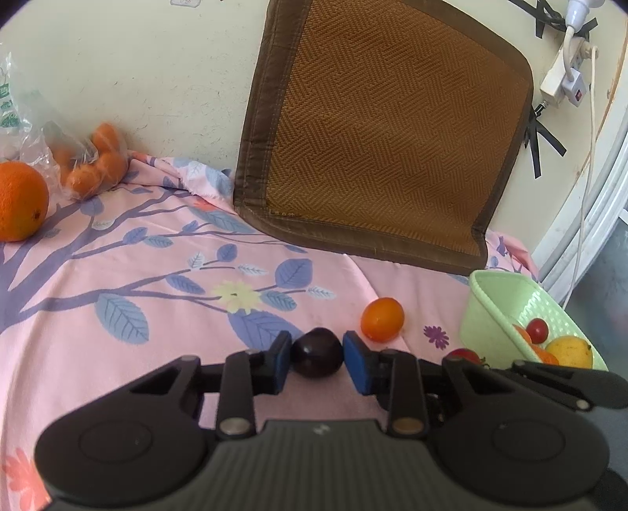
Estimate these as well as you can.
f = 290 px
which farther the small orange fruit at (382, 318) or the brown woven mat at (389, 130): the brown woven mat
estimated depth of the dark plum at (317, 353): 0.146 metres
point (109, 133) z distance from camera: 0.224 metres
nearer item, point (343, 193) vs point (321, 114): point (321, 114)
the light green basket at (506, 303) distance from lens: 0.285 metres
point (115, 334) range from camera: 0.127 metres
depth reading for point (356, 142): 0.311 metres
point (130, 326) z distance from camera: 0.135 metres
